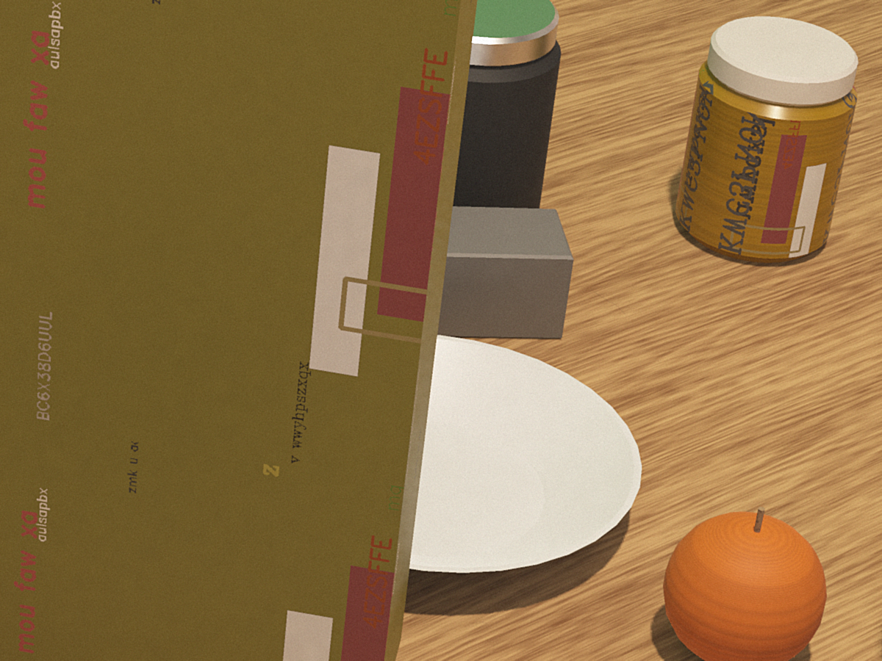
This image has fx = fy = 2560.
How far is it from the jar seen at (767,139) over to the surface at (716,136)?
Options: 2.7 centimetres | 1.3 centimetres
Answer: 2.7 centimetres
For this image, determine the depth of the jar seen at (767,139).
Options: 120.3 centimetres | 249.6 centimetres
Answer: 120.3 centimetres
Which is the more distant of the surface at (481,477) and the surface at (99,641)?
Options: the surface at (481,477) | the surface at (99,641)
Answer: the surface at (481,477)
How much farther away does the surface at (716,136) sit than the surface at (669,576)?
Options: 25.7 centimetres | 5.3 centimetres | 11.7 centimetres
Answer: 25.7 centimetres
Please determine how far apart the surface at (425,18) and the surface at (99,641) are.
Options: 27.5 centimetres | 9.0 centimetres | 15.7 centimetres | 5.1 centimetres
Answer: 27.5 centimetres
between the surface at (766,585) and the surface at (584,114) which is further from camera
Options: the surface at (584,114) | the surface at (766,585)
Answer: the surface at (584,114)
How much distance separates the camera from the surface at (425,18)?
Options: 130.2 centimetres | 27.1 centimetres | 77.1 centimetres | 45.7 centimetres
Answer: 77.1 centimetres
